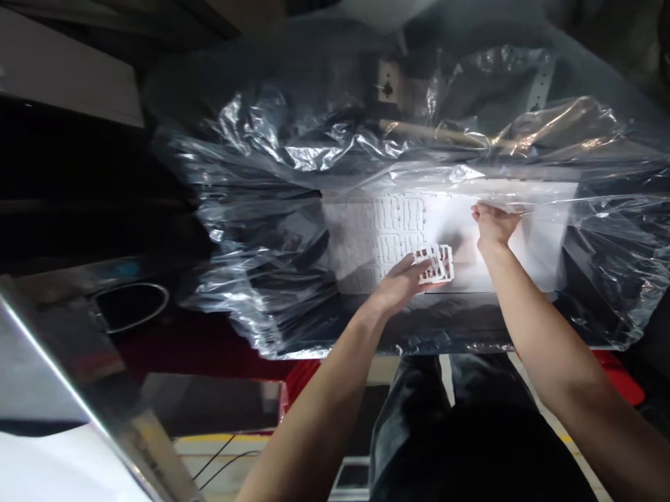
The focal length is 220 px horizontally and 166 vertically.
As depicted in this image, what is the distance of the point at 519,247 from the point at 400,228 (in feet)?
0.844

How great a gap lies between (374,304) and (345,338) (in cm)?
6.1

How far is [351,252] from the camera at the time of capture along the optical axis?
50.5cm

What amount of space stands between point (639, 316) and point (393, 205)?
47.9 cm

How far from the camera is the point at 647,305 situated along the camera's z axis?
6.20 inches

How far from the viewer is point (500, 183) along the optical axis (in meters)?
0.324

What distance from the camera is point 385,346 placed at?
0.335 meters

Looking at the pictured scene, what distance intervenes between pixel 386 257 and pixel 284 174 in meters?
0.261

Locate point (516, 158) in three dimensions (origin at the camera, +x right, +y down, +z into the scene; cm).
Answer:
(17.1, -13.0, 17.6)

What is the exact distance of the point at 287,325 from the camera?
1.307ft

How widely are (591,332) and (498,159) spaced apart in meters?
0.382

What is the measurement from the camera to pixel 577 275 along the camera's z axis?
267mm

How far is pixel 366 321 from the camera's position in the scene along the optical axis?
308 mm

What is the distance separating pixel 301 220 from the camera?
0.364 m

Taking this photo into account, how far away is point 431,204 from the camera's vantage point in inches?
15.77

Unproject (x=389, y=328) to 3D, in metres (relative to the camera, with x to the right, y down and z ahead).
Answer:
(0.075, 0.159, 0.346)

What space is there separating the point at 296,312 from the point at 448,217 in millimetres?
331

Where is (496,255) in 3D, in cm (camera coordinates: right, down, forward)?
(20.3, 0.8, 24.8)
